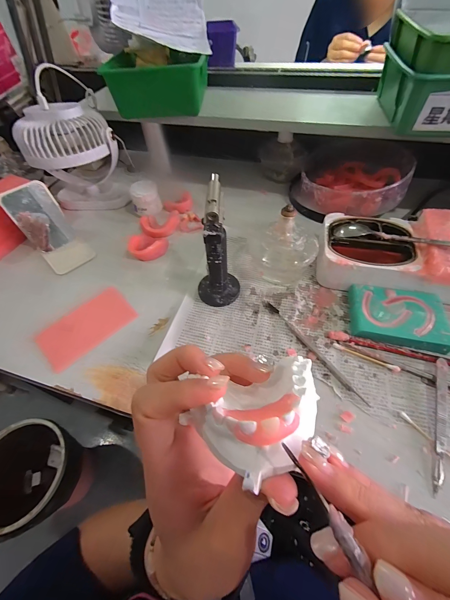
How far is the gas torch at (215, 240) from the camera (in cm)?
32.0
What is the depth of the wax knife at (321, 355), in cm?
31.6
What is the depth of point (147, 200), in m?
0.459
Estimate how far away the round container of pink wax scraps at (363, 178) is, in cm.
46.5
